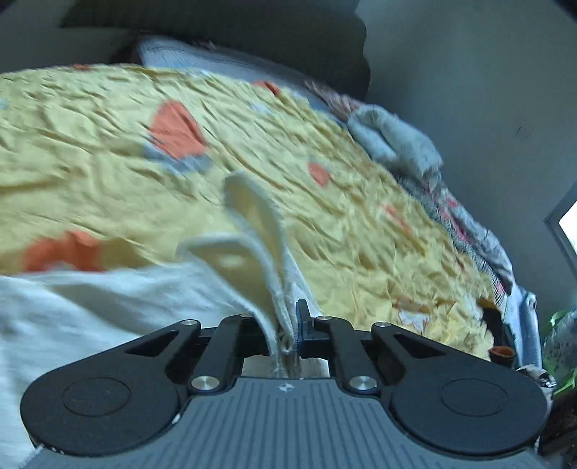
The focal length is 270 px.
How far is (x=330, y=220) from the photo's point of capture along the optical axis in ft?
1.259

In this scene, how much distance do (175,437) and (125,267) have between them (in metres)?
0.181

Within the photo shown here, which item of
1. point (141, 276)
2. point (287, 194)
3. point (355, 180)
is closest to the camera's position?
point (141, 276)

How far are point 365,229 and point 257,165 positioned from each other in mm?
191

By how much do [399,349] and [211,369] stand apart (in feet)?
0.182

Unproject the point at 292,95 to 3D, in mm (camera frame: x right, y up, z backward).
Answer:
(18, 453, -741)

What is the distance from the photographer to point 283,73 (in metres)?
1.214

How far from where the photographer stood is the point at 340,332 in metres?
0.088

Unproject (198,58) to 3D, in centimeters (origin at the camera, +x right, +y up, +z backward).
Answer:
(-30.7, 65.1, -75.0)

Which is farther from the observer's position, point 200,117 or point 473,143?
point 473,143

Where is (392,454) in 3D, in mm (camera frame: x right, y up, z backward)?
(22, -43, -40)

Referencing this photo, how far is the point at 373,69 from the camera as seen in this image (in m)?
1.707

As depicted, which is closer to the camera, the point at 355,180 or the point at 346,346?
the point at 346,346

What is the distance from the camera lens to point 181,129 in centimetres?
35.7

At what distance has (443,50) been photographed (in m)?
1.333

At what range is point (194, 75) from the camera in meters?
0.520

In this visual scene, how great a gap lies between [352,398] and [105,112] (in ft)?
1.429

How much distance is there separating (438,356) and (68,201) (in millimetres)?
291

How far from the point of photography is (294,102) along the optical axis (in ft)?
2.267

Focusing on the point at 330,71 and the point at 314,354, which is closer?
the point at 314,354

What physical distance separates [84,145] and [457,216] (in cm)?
114.2

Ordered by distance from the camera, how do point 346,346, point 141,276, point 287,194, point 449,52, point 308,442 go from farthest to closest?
point 449,52 > point 287,194 > point 141,276 > point 346,346 > point 308,442

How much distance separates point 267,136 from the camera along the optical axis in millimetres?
473
